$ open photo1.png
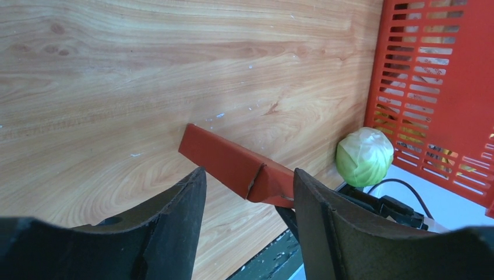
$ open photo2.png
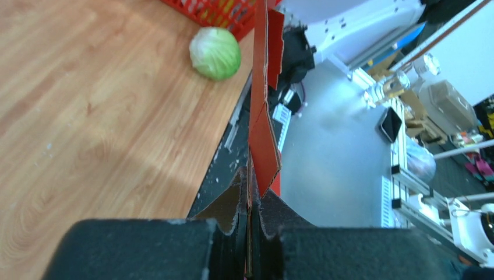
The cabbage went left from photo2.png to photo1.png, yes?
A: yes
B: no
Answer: B
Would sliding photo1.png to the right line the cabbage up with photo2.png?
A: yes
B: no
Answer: B
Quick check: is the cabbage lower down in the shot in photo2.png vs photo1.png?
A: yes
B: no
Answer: B
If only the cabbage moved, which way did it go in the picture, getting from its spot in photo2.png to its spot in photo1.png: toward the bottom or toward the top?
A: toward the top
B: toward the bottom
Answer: B
